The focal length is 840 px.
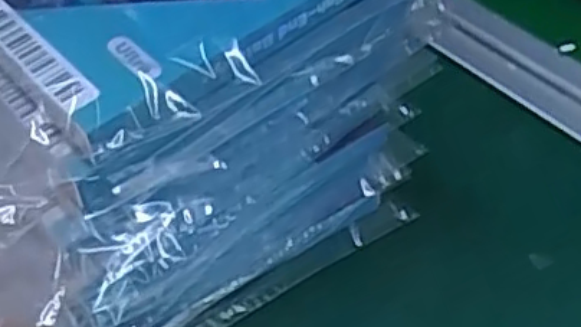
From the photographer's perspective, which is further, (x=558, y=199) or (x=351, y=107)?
(x=558, y=199)

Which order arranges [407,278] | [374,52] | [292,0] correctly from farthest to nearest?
[407,278] → [374,52] → [292,0]

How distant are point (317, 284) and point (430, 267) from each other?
1.73 inches

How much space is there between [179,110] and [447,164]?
6.74 inches

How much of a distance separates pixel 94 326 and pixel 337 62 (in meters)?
0.107

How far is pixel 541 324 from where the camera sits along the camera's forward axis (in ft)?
1.036

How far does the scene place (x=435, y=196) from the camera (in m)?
0.347

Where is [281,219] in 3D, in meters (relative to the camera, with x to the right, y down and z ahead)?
(-0.003, 0.019, 0.294)

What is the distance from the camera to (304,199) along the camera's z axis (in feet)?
0.990

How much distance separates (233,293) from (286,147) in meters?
0.073

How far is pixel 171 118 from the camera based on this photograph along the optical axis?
0.695 feet

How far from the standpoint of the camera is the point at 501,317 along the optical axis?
1.040 feet

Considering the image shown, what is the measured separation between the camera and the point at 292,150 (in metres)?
0.269

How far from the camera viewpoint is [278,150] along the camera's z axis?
26.3cm

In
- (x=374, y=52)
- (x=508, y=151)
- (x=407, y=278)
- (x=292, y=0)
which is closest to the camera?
(x=292, y=0)

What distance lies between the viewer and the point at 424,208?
34.5 cm

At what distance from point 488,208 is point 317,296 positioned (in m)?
0.080

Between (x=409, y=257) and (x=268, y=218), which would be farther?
(x=409, y=257)

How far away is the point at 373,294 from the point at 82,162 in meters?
0.148

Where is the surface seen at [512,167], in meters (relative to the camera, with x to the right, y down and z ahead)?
(0.091, 0.001, 0.358)

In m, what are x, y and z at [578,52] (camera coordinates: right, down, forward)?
(0.136, -0.053, 0.412)

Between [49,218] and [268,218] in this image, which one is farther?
[268,218]

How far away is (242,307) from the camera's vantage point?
1.026 feet
